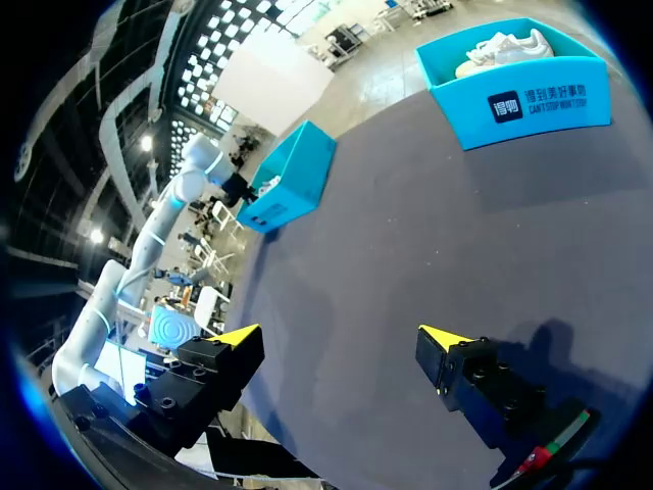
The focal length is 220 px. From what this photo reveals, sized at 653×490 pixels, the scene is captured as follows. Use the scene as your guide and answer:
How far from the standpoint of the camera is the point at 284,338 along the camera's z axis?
19.19 inches

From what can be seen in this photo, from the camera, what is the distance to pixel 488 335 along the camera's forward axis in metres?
0.202

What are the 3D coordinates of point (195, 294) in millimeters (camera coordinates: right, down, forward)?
(-2891, 868, 3498)

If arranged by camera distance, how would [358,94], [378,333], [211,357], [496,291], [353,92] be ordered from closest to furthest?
[211,357] → [496,291] → [378,333] → [358,94] → [353,92]

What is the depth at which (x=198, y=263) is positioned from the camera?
495.8cm

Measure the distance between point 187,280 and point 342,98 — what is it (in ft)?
14.547

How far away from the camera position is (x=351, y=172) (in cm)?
55.7

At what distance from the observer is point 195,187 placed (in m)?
0.534

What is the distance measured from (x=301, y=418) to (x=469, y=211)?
1.639 ft

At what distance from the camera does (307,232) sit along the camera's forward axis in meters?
0.594

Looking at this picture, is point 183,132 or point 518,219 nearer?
point 518,219

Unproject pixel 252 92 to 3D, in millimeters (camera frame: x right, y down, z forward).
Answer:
(-2417, -4331, 4325)

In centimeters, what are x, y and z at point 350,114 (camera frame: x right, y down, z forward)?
(14.8, -210.8, 285.4)

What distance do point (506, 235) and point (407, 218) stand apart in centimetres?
17.7

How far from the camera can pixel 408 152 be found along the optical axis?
0.425m

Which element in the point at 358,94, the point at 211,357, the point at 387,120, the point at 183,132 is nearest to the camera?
the point at 211,357

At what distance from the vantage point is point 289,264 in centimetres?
60.0

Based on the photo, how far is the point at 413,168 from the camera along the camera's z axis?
1.305 ft

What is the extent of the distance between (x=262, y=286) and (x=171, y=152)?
8.429 m

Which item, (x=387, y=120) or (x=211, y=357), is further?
(x=387, y=120)

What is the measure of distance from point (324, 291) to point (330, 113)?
163.71 inches

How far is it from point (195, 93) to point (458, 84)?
7705 millimetres

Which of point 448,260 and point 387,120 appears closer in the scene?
point 448,260
